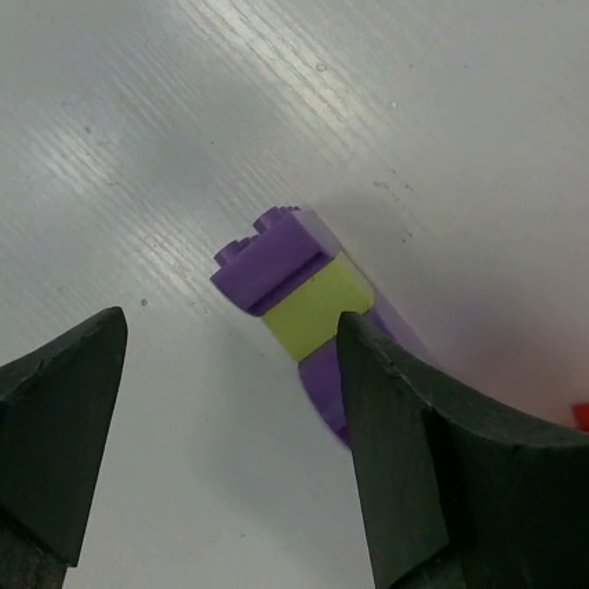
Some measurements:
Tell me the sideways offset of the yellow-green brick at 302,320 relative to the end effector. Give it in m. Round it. Right: 0.02 m.
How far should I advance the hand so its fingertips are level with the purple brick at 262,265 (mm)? Around 15 mm.
